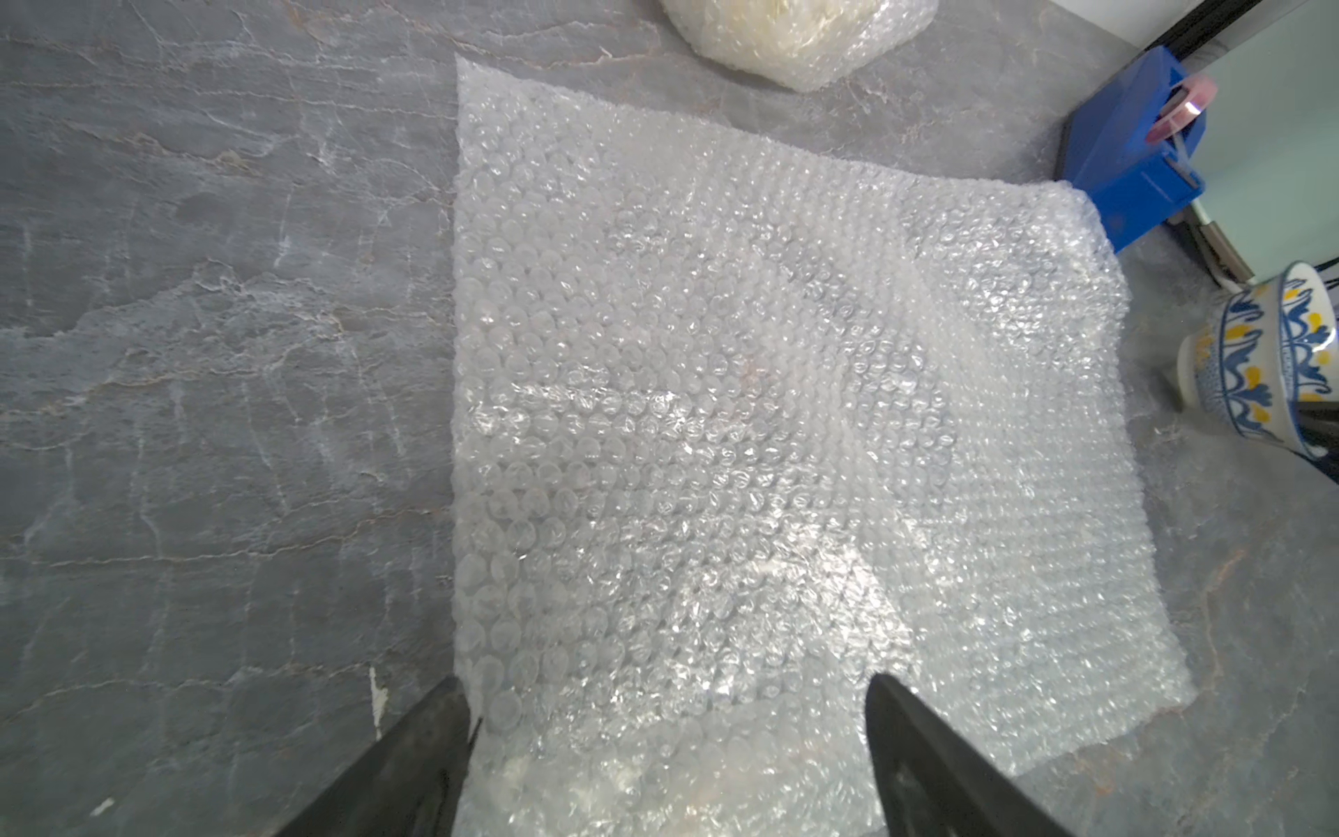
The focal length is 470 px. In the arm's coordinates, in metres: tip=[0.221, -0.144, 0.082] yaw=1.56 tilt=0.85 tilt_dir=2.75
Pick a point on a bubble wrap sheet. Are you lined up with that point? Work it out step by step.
Bubble wrap sheet: pixel (797, 478)
Spot straight below the gripper: (580, 642)
Offset right in the image ≈ 0.091 m
Offset up in the image ≈ 0.058 m
Image right, in the arm's axes = (cos(yaw), sin(yaw)) = (cos(1.56), sin(1.56)) = (0.011, 1.000)
Image up, in the arm's axes = (-sin(yaw), cos(yaw)) = (-1.000, 0.011)
Move = offset right × image right + offset up × image up = 0.091 × (0.011, 1.000) + 0.058 × (-1.000, 0.011) = (-0.057, 0.092) m
New position = tip + move = (0.221, -0.144) + (-0.057, 0.092) = (0.164, -0.052) m
Length of the move = √((-0.057)² + 0.092²) = 0.108 m
Lined up (within 0.02 m)? 0.108 ≥ 0.02, so no
